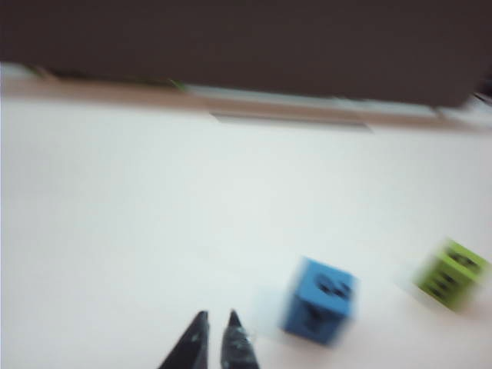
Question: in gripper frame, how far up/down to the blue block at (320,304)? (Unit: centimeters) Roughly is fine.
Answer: Down 16 cm.

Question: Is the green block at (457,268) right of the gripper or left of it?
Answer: Right.

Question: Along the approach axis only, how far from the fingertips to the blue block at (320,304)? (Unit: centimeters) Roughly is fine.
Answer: About 15 cm.

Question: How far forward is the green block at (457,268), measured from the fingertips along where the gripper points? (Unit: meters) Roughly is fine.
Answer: About 0.23 m.

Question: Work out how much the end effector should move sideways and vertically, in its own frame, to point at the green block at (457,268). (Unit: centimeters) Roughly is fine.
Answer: Right 23 cm, down 19 cm.

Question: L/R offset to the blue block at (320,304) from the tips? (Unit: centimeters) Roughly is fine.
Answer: Right 7 cm.

